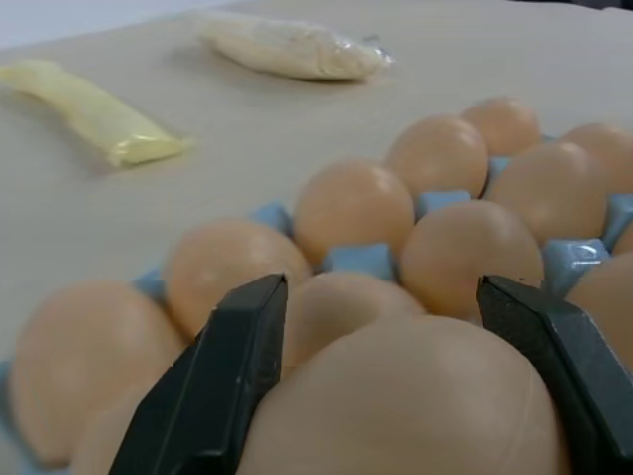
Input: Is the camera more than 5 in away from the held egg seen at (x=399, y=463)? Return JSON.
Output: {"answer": false}
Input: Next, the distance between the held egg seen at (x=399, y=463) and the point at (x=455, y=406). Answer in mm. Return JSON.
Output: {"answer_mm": 9}
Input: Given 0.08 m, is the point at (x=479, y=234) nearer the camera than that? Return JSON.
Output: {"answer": false}
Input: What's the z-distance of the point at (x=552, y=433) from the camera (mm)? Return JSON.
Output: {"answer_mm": 61}
